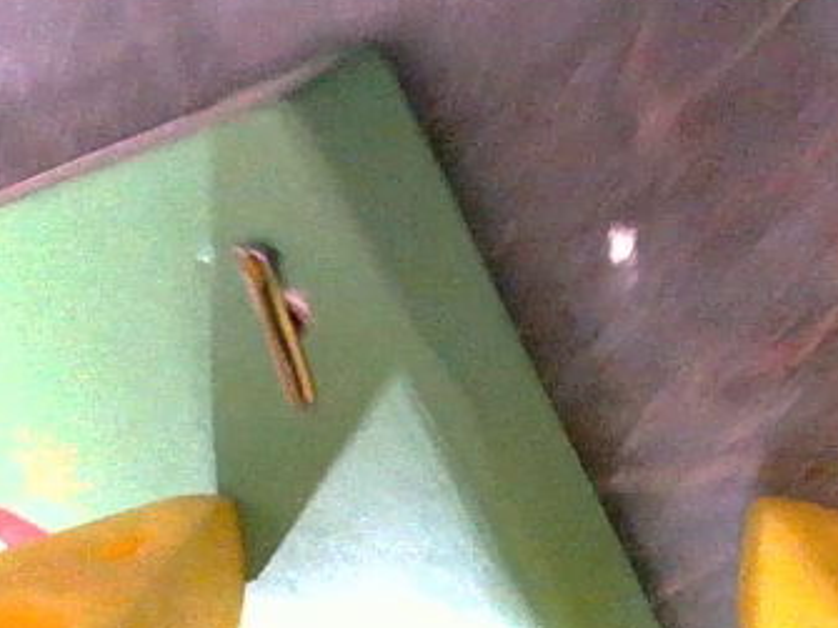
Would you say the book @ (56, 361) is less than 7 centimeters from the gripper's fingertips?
yes
